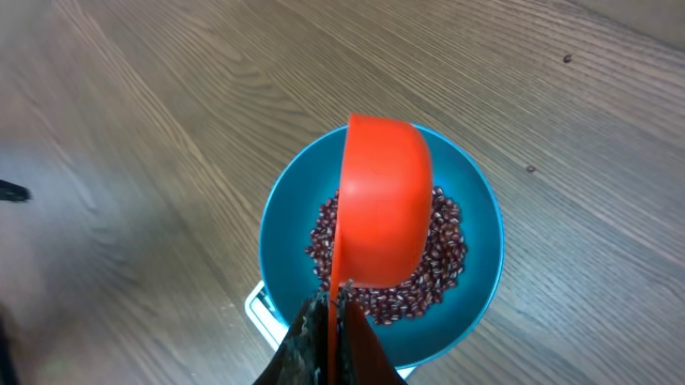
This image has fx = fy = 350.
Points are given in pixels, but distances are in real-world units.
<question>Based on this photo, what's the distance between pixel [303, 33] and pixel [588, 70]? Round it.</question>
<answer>Approx. 31 cm</answer>
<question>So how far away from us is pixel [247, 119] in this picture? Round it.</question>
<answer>Approx. 42 cm</answer>
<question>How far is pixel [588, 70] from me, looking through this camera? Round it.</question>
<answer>Approx. 31 cm</answer>
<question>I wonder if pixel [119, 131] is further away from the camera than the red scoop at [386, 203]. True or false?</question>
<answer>True</answer>
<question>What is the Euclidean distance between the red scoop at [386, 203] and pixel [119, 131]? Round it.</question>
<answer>Approx. 52 cm</answer>
